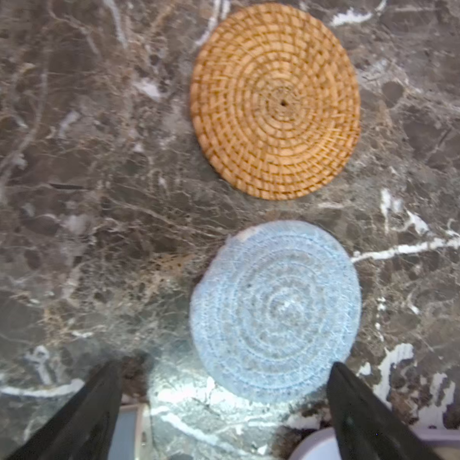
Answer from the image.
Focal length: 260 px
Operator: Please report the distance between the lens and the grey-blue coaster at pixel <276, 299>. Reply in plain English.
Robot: The grey-blue coaster at pixel <276, 299> lies at roughly 0.156 metres from the camera.
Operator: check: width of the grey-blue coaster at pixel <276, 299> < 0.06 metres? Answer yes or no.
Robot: no
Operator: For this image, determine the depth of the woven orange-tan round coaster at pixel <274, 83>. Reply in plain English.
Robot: The woven orange-tan round coaster at pixel <274, 83> appears at a camera distance of 0.152 metres.
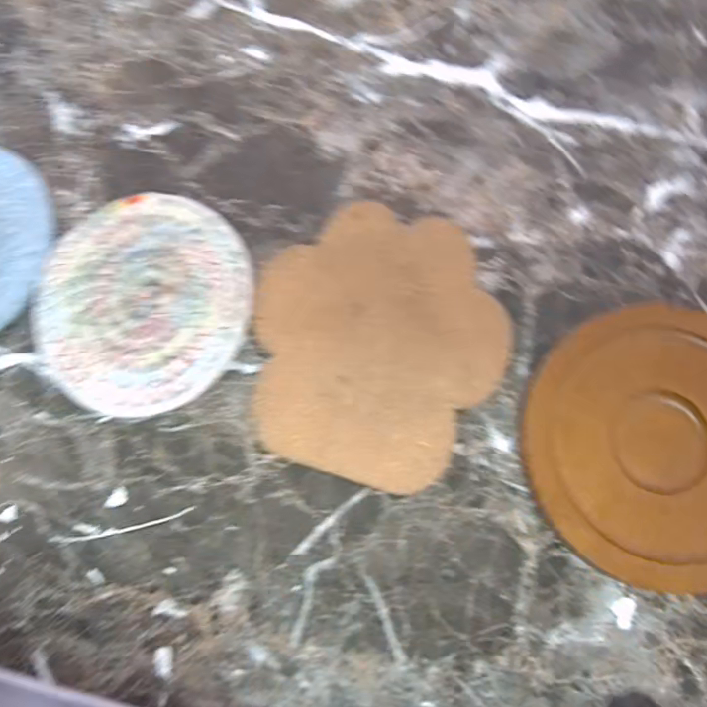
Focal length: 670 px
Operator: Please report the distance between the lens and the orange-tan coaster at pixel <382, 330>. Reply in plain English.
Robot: The orange-tan coaster at pixel <382, 330> lies at roughly 0.301 metres from the camera.
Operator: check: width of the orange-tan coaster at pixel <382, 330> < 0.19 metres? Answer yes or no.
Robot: yes
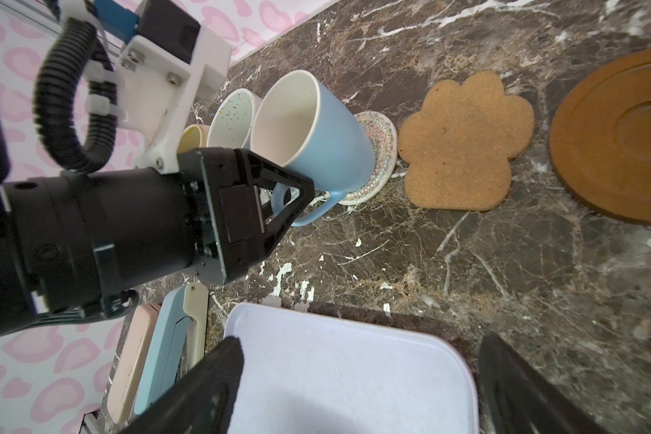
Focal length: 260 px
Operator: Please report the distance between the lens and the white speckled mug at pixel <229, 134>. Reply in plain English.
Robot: The white speckled mug at pixel <229, 134> lies at roughly 0.325 metres from the camera.
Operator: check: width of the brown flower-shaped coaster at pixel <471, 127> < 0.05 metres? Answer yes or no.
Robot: no
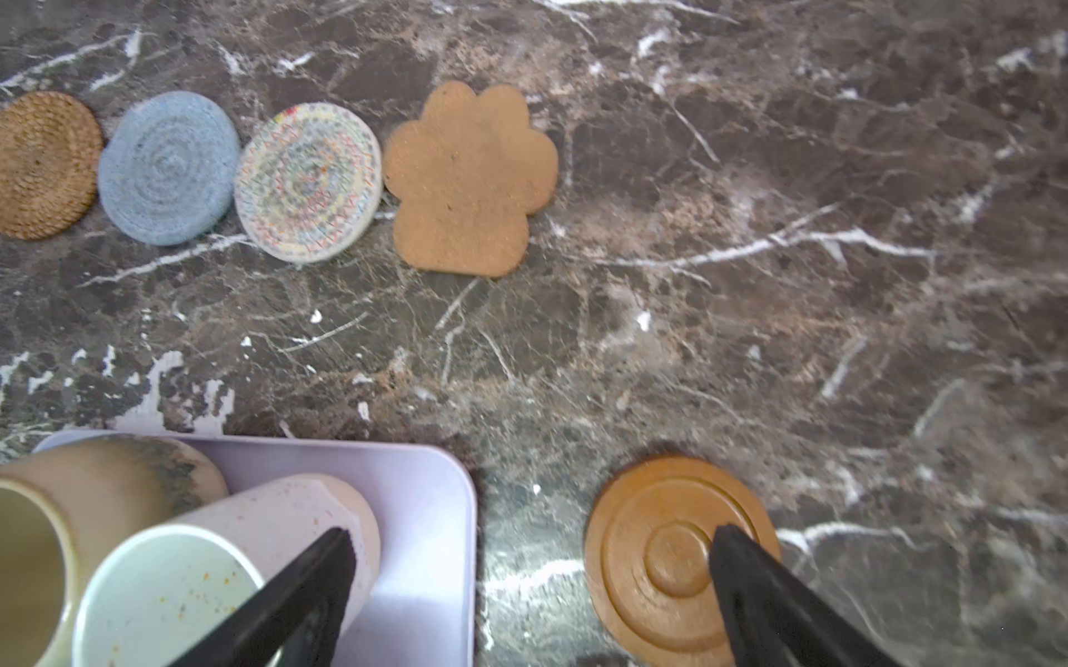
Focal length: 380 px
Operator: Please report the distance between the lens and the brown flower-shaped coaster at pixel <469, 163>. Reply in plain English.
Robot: The brown flower-shaped coaster at pixel <469, 163> lies at roughly 0.247 metres from the camera.
